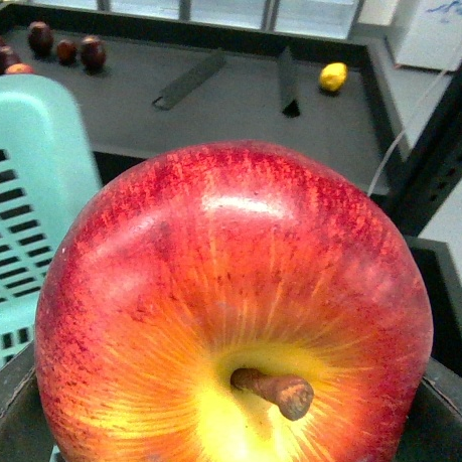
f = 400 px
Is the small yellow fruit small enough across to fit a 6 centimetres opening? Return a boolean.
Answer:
false
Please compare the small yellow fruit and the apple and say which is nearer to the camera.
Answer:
The apple.
